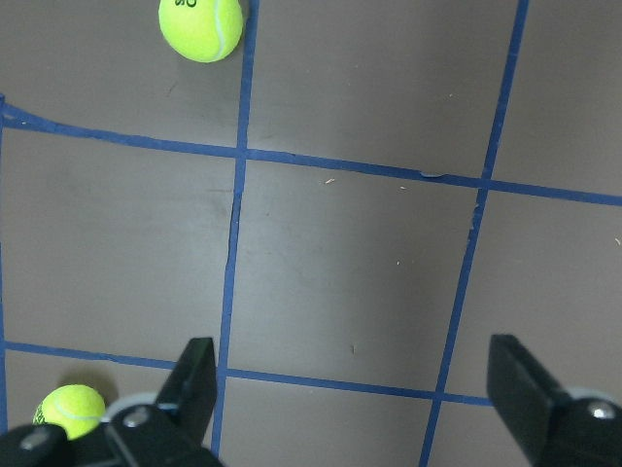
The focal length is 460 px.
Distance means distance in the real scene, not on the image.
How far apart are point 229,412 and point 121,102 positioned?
343 mm

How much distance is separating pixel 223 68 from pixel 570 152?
340mm

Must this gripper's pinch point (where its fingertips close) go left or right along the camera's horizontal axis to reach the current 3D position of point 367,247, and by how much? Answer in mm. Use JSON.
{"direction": "right", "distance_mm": 38}

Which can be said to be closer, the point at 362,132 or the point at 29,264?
the point at 362,132

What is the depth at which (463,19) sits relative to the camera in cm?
41.0

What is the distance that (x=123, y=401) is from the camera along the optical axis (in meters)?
0.50

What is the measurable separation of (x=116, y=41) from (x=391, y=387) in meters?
0.44

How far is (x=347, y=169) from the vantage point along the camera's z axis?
44.2cm

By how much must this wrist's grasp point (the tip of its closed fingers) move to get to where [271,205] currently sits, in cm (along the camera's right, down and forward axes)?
(-5.8, -6.5, 29.1)

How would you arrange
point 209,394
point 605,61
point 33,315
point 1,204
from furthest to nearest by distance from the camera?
point 33,315
point 1,204
point 605,61
point 209,394

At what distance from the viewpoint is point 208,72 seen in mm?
420

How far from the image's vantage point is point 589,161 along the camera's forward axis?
0.44 meters

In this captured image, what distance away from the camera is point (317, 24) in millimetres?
410

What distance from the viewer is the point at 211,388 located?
0.451ft

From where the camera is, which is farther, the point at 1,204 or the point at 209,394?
the point at 1,204

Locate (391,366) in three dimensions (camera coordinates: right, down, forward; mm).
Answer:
(78, 146, 494)

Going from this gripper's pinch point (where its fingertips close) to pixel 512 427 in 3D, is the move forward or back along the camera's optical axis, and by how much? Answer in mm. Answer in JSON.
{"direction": "back", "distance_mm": 33}

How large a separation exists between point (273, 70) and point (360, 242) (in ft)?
0.61

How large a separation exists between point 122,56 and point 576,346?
21.41 inches

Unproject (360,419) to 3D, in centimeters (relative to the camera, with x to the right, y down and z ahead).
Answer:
(4.6, 21.1, 51.0)

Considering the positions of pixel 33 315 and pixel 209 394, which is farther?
pixel 33 315

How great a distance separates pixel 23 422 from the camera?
51.0cm

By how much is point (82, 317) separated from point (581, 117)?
1.771 ft

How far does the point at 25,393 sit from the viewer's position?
0.50m

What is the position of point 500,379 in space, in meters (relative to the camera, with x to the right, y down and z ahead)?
(0.054, 0.044, 0.135)

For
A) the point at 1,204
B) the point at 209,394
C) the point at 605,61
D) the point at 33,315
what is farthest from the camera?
the point at 33,315

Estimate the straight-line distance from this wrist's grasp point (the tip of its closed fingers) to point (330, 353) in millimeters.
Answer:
343
